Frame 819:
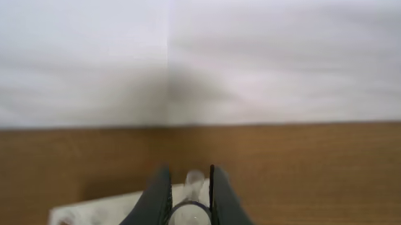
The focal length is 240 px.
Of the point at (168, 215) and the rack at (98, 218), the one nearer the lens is the point at (168, 215).
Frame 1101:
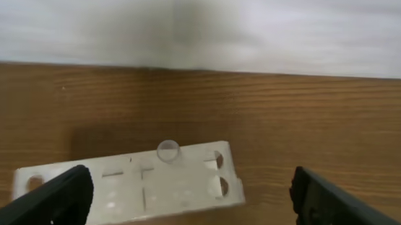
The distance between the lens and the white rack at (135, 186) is 0.19 m.
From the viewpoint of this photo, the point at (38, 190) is 0.07 m away.
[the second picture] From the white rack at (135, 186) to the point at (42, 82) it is 0.23 m.
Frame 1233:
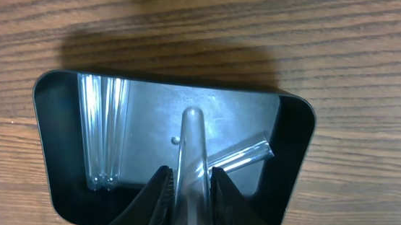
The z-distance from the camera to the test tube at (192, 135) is 0.20 m.
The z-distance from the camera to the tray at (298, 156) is 0.17 m.
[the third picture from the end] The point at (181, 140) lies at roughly 0.39 m from the camera.
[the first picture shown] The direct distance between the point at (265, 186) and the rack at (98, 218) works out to 0.23 m.
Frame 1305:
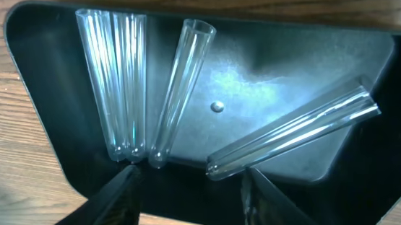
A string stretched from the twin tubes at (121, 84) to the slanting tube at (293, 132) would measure 0.11 m.
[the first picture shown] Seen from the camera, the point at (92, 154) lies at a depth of 0.36 m.
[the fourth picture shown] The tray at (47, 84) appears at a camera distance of 0.12 m.
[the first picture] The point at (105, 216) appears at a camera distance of 0.23 m.
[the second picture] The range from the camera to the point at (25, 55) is 0.31 m.
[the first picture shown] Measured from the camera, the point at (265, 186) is 0.36 m away.
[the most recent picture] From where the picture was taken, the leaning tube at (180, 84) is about 0.15 m away.
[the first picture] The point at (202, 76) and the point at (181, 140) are 0.12 m apart.
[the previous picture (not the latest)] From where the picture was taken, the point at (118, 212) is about 0.20 m away.
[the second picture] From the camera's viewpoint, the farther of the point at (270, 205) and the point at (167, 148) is the point at (270, 205).
